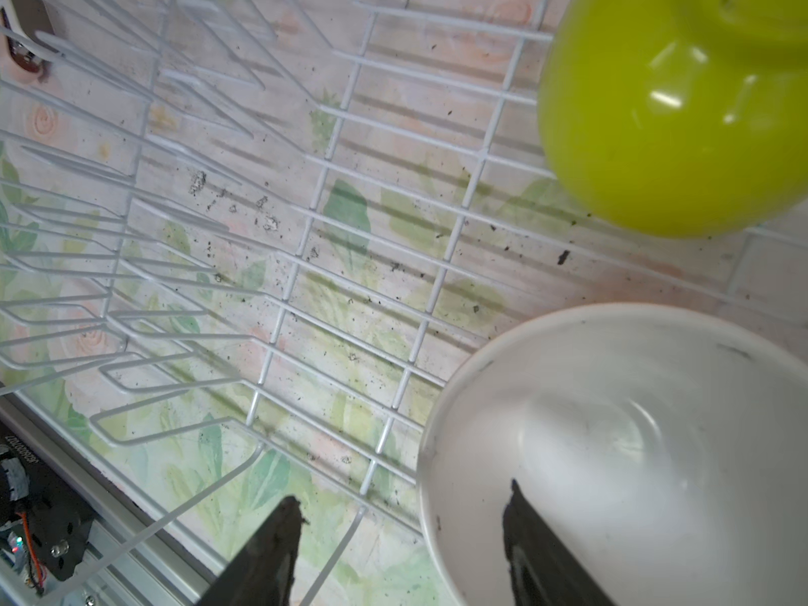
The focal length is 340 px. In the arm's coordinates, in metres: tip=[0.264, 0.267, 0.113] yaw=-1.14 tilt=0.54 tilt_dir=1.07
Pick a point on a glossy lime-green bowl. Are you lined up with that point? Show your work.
Glossy lime-green bowl: pixel (709, 108)
Spot straight below the gripper: (420, 476)
Gap right in the picture ~ 0.080 m
Gap up in the picture ~ 0.105 m
Picture right, in the arm's axes = (cos(yaw), sin(yaw)) = (cos(-1.14), sin(-1.14)) = (0.418, -0.909)
Picture up, in the arm's axes = (-sin(yaw), cos(yaw)) = (0.909, 0.418)
Move = gap right * picture right + gap up * picture up = 0.080 * (0.418, -0.909) + 0.105 * (0.909, 0.418) = (0.129, -0.029) m
Goal = tip + move = (0.264, 0.267) + (0.129, -0.029) = (0.393, 0.238) m
Distance to move = sqrt(0.129**2 + (-0.029)**2) = 0.132 m
Lined up (within 0.02 m)? 0.132 >= 0.02, so no
